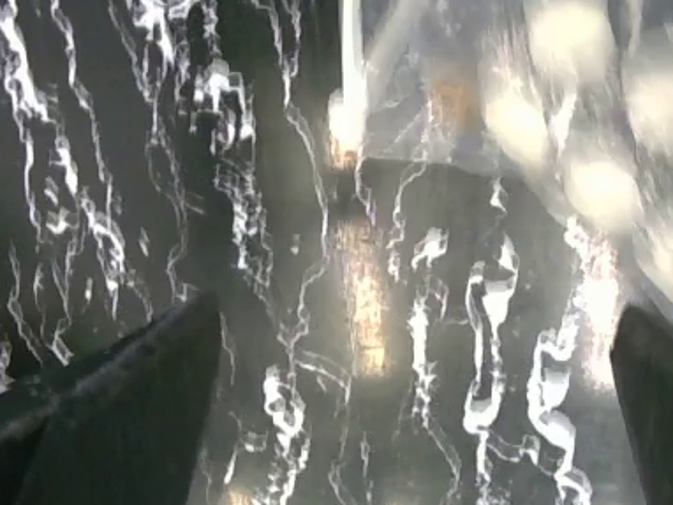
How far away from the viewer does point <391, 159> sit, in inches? Around 14.8 inches.
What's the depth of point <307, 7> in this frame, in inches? Around 14.3 inches.
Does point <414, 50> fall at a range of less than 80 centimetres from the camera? Yep.
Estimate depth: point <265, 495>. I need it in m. Around 0.487 metres.
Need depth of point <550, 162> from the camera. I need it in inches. Around 10.0 inches.
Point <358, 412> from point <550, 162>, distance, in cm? Around 23.7 centimetres.
